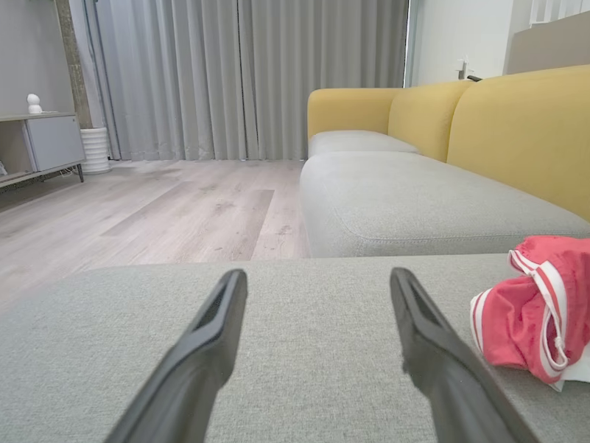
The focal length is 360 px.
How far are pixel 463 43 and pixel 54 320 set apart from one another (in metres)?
2.53

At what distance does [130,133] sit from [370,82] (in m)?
2.40

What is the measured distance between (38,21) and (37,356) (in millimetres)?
3448

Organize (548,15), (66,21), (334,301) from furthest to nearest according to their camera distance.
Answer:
(66,21), (548,15), (334,301)

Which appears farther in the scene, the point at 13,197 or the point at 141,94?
the point at 141,94

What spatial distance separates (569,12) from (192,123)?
120.83 inches

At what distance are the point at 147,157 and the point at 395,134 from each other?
2.53 metres

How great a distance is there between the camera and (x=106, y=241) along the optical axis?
1609 millimetres

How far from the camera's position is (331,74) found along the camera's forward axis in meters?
3.54

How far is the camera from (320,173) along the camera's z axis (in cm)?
123.7

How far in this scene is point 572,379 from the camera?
0.731 feet

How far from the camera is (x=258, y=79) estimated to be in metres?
3.57

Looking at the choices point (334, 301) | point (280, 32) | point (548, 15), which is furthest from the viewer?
point (280, 32)

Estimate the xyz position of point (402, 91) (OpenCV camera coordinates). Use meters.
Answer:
(0.769, -0.924, 2.605)

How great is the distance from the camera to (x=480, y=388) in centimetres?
6.3

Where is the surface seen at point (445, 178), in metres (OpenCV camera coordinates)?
(0.424, -0.120, 1.001)

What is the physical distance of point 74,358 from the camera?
0.959ft

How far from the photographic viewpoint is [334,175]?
1.14m

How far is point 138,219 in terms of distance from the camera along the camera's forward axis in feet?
6.21

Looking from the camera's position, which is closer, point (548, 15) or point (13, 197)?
point (548, 15)

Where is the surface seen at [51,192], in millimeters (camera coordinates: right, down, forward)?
(-1633, -196, 2506)

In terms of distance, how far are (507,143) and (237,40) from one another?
2.97 metres

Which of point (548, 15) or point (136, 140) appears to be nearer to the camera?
point (548, 15)
